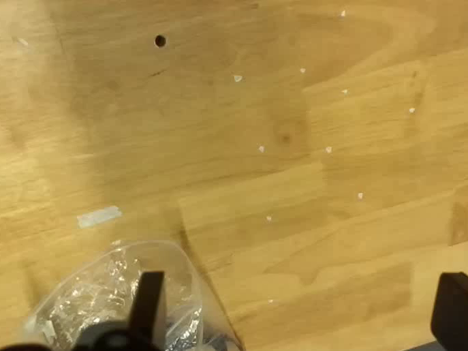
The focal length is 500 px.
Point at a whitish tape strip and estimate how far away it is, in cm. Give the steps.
Location: (102, 215)
Edge pixels: (78, 223), (120, 210)
Span in pixels = sqrt((120 - 78)^2 + (223 - 210)^2) = 44 px
True span: about 4.2 cm
Distance = focal length * true span / span in pixels = 500 * 4.2 / 44 = 47.7 cm
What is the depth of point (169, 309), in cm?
54.3
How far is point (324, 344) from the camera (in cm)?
61.9
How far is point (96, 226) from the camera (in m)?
0.483
